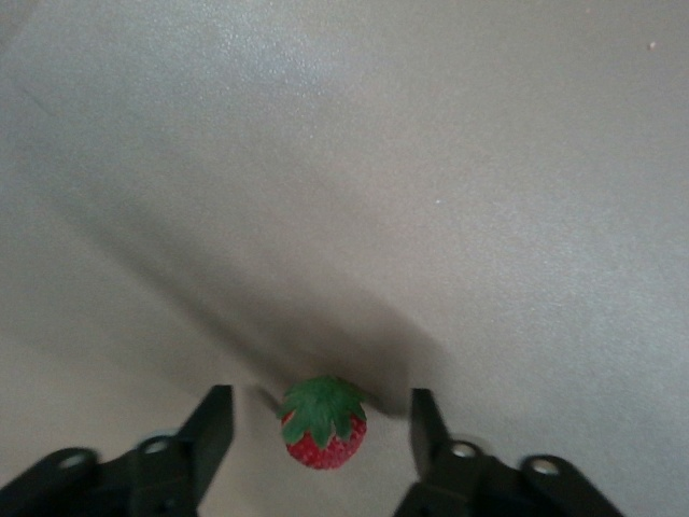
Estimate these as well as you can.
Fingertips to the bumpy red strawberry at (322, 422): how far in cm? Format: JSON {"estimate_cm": 2.1}
